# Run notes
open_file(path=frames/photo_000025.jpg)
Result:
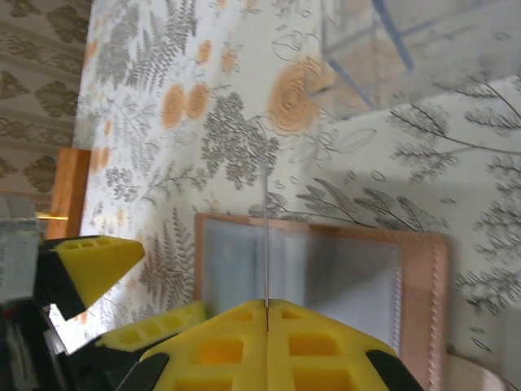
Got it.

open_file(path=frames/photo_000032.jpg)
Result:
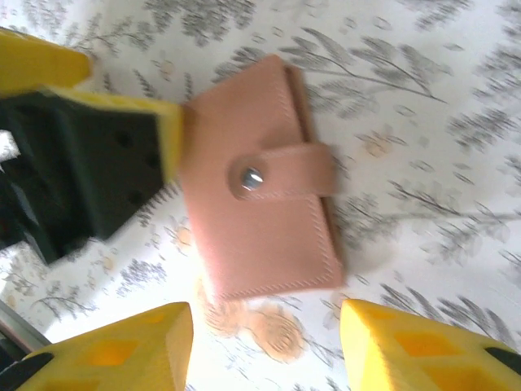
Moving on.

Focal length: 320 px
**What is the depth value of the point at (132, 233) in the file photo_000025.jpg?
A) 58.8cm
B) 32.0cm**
B)

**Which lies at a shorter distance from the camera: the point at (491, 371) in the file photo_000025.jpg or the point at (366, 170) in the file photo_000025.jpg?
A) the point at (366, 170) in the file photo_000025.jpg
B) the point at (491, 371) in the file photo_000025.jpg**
B)

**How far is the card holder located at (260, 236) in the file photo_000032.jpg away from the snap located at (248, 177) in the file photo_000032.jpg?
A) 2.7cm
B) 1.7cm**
A)

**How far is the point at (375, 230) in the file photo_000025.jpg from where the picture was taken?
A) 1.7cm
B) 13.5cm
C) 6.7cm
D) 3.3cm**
B)

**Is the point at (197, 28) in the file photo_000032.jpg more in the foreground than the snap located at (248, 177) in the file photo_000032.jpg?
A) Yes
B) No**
B)

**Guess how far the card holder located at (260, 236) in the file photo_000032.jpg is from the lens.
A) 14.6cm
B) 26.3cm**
A)

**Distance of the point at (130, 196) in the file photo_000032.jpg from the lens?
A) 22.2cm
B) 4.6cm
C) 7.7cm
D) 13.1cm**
D)

